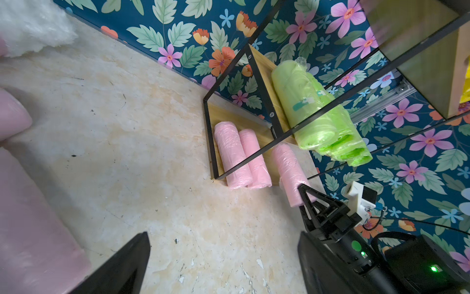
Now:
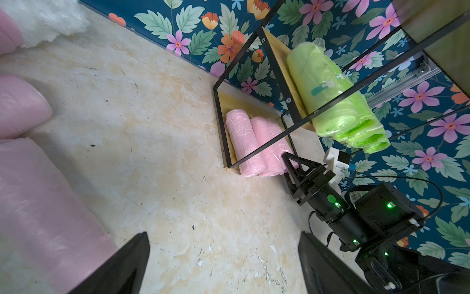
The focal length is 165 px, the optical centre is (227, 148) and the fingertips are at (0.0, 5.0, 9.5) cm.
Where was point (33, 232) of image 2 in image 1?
out of view
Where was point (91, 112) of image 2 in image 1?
[75, 122]
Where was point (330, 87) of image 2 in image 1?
[310, 103]
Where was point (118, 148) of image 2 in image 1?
[101, 158]
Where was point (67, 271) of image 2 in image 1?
[33, 290]
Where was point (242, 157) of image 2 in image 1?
[229, 168]
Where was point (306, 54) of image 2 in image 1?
[289, 71]
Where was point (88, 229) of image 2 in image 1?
[60, 244]
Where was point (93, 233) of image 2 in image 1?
[65, 248]
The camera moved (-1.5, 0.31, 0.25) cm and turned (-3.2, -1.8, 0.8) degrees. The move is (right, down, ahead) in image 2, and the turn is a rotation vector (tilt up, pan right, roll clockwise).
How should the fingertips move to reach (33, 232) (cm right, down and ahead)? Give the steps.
Same point in image 1: out of view, so can't triangulate
Depth by eye ≈ 13.6 cm
Right of the camera ≈ -16.1 cm
Down from the camera ≈ 6.6 cm
From the fingertips = (right, down, depth) - fingertips = (-16.1, 6.6, 13.6) - (0.0, 5.0, 9.5) = (-16.1, 1.6, 4.1) cm
Between the fingers? no
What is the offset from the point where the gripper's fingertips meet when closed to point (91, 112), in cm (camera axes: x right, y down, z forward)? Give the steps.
Same point in image 1: (75, 122)
Lens distortion: small
With the camera's turn undone = (75, 122) rotated by (3.2, 1.8, -0.8) degrees = (82, 115)
Disparity in x = 82 - 91 = -9 px, too small to triangulate
Depth by eye ≈ 24.0 cm
Right of the camera ≈ -19.8 cm
Down from the camera ≈ -4.9 cm
From the fingertips = (right, down, depth) - fingertips = (-19.8, -4.9, 24.0) - (0.0, 5.0, 9.5) = (-19.8, -9.9, 14.5) cm
Between the fingers? no
